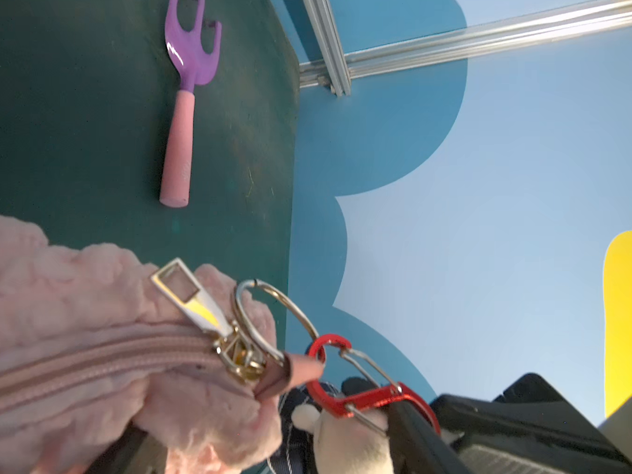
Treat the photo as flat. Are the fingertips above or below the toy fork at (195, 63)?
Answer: below
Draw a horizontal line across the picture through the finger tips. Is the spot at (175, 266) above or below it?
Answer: above
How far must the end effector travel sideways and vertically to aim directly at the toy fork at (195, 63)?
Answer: 7.9 centimetres left; 8.6 centimetres up
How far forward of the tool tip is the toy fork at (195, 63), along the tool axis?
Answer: around 27.2 centimetres
